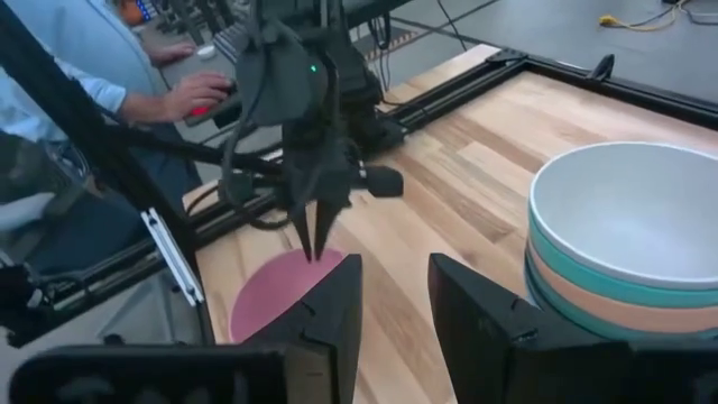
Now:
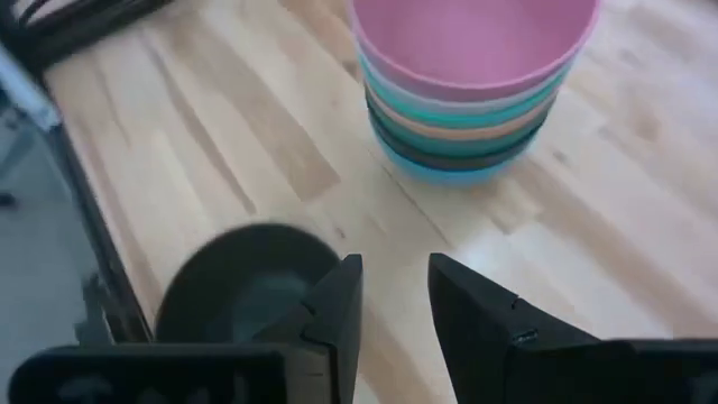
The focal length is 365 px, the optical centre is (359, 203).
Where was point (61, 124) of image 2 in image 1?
[204, 301]
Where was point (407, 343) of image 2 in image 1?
out of view
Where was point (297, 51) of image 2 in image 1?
[416, 241]
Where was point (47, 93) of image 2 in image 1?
[196, 273]
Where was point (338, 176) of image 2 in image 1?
hidden
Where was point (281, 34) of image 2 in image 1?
[399, 224]
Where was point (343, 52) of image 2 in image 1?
[461, 243]
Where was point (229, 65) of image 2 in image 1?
[352, 252]
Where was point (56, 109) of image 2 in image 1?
[201, 287]
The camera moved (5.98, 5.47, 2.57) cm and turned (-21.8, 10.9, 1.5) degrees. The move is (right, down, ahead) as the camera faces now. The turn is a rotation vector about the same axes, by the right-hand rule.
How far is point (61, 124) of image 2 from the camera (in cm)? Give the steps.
Match in image 1: (204, 301)
Lens distortion: small
Corrected for the turn = (204, 301) rotated by (21.8, -10.9, -1.5) degrees = (121, 167)
Parallax in x = 121 - 61 = 60 px
Pixels from centre = 121 - 359 = -238 px
Depth = (focal length * move right - pixels from centre * move ahead) / parallax = (365 * 5.98 - (-238) * 2.57) / 60 = (2182.7 - (-611.66)) / 60 = 2794.36 / 60 = 46.6 cm
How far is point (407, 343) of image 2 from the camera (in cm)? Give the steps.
Match in image 1: out of view, so can't triangulate
Estimated depth ≈ 31.1 cm
